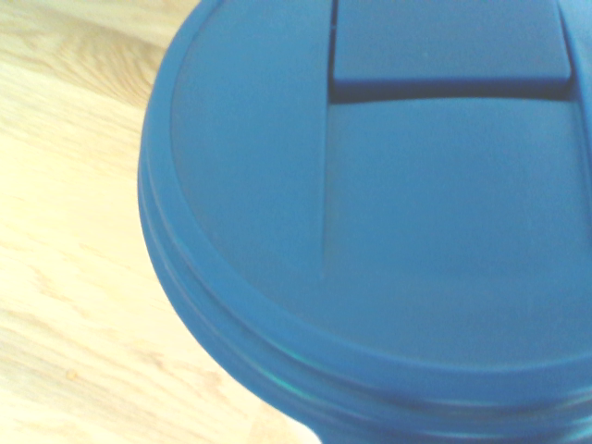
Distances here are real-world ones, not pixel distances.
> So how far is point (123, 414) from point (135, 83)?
Around 224mm.
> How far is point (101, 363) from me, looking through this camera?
Around 351mm.
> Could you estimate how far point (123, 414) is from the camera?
Around 343mm.
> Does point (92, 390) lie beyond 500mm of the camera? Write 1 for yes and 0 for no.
0
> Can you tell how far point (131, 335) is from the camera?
Around 356mm.
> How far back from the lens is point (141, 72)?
Around 407mm.
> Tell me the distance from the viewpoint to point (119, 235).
Around 373mm.
